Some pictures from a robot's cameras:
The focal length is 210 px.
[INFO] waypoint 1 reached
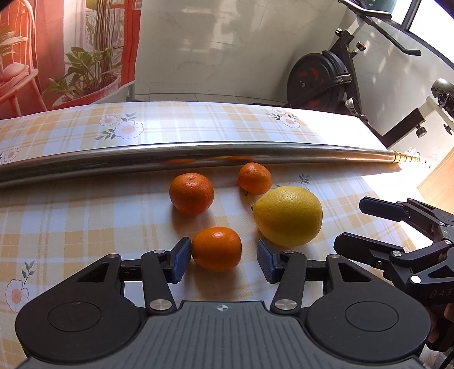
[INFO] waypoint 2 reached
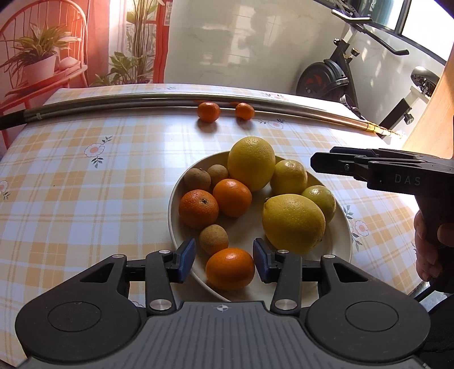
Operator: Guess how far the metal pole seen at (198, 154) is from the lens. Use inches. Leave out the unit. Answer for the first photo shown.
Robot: 8.4
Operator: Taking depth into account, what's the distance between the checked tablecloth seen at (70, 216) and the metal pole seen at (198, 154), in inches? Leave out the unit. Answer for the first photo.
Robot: 5.6
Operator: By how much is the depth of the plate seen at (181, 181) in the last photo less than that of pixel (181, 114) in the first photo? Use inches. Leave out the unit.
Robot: 3.3
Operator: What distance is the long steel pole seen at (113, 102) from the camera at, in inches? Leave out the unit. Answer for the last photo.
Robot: 12.6
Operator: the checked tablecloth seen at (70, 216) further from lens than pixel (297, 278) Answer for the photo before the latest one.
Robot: yep
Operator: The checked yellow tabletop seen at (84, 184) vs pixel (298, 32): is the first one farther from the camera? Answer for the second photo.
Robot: nope
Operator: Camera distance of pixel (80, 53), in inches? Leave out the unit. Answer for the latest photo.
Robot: 22.3
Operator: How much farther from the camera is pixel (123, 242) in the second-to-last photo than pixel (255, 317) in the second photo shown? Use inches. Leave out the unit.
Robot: 4.1
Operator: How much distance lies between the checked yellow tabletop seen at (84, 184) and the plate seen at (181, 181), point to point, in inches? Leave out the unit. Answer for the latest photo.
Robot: 4.9
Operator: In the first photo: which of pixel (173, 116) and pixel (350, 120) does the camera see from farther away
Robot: pixel (350, 120)
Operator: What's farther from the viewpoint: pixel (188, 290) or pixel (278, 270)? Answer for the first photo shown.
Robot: pixel (188, 290)
